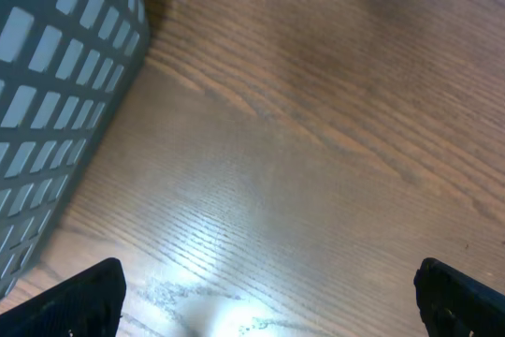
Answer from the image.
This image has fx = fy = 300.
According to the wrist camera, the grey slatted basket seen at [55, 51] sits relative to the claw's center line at fifty-seven millimetres up.
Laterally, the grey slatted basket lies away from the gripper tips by one hundred twenty-three millimetres to the left.
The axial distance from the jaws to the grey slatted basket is one hundred eighteen millimetres.
